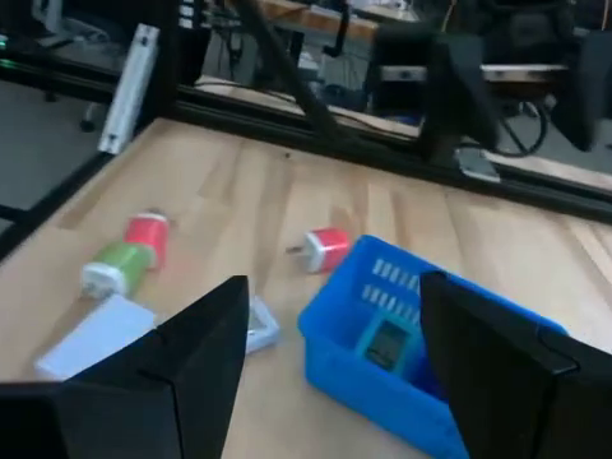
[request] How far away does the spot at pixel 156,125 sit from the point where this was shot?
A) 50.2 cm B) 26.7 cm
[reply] A
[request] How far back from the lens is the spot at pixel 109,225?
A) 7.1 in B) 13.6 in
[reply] B
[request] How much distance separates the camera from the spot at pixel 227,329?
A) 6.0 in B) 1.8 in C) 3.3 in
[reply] C
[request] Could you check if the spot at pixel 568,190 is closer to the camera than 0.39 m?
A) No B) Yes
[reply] A
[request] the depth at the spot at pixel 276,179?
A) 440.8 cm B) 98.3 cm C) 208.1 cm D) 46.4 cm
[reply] D
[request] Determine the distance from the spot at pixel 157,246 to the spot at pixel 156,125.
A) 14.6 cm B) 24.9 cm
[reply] B
